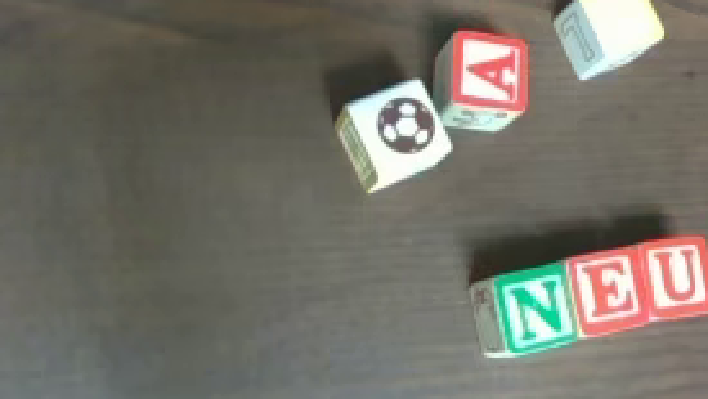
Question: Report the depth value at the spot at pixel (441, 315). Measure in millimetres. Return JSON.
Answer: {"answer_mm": 325}

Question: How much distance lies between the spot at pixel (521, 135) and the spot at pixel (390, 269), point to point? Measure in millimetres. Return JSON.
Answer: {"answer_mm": 79}

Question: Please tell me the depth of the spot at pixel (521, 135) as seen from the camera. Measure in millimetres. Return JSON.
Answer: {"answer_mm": 344}

